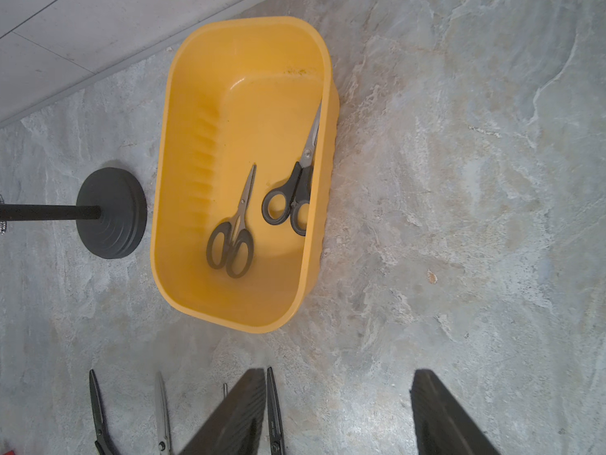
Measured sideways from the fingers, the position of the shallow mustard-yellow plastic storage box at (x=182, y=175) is 6.6 inches to the left.
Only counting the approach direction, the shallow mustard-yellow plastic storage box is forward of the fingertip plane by 8.6 inches.
